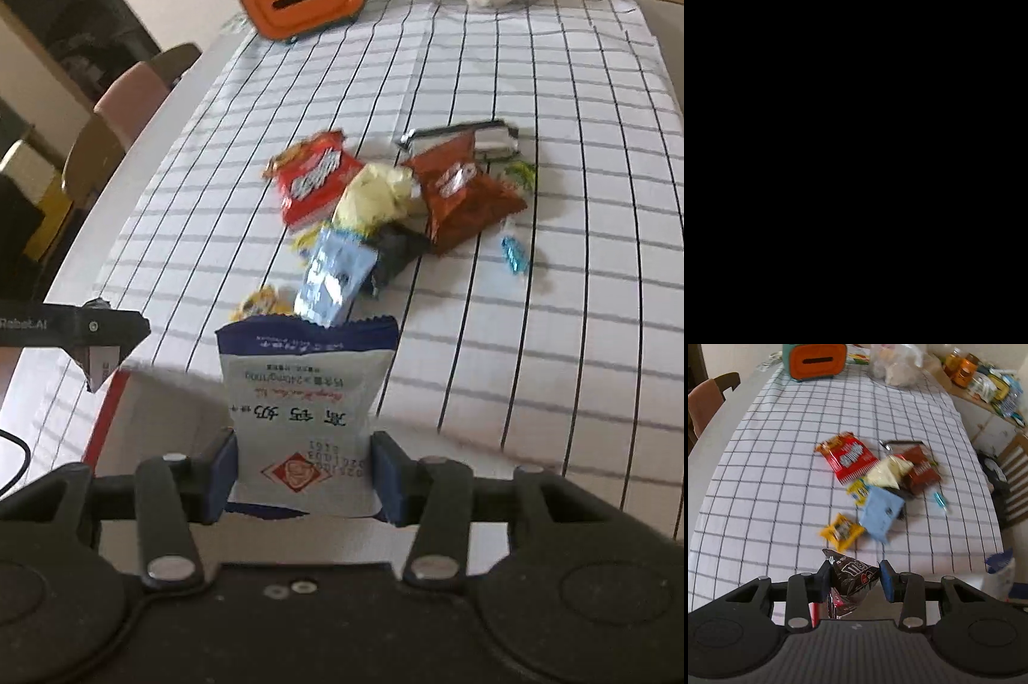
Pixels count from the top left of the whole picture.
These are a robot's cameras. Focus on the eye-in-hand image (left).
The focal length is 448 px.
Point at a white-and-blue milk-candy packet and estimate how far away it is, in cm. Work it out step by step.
Position in the image: (306, 401)
Opposite edges: (306, 513), (308, 320)
Apparent span = √((308 − 306)² + (513 − 320)²) = 193 px
True span ≈ 6.1 cm
Depth = focal length × true span ÷ apparent span = 448 × 6.1 ÷ 193 = 14.2 cm
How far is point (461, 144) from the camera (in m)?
0.346
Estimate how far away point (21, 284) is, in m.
1.647
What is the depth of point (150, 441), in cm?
32.5
